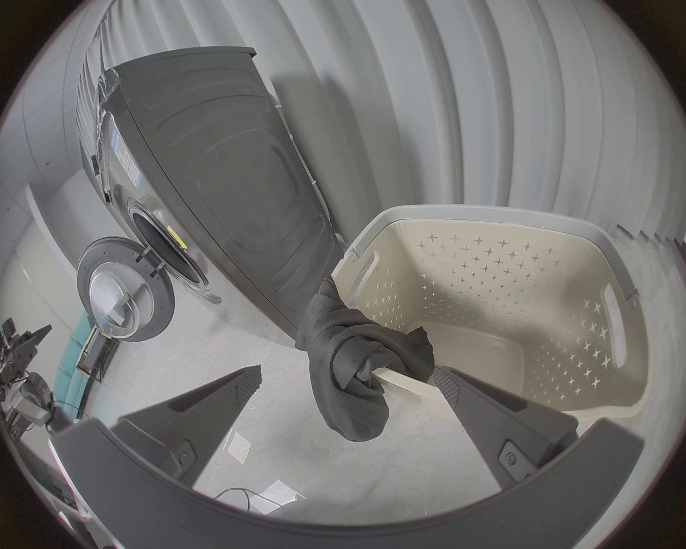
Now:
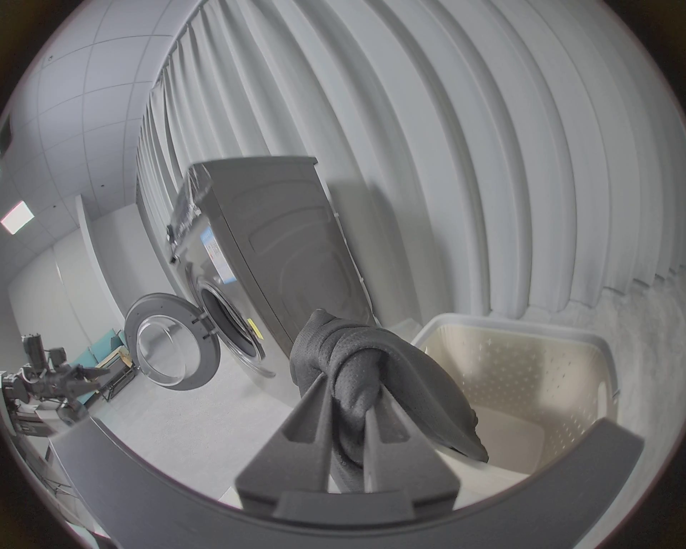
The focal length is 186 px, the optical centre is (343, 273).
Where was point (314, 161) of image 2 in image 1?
[251, 51]
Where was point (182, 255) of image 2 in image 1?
[109, 183]
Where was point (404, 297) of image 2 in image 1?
[367, 208]
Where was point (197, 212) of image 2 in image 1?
[103, 115]
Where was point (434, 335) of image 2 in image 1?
[392, 228]
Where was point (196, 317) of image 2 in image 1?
[139, 254]
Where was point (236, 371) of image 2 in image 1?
[200, 309]
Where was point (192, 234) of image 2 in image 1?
[105, 146]
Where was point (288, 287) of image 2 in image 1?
[210, 181]
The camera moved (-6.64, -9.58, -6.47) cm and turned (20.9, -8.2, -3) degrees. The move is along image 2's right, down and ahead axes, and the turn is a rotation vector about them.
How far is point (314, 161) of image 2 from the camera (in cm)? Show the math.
Same point in image 1: (251, 51)
Lens distortion: too large to triangulate
Depth by eye ≈ 54.4 cm
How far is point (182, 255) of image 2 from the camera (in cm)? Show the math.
Same point in image 1: (109, 183)
Lens distortion: too large to triangulate
Depth by eye ≈ 44.6 cm
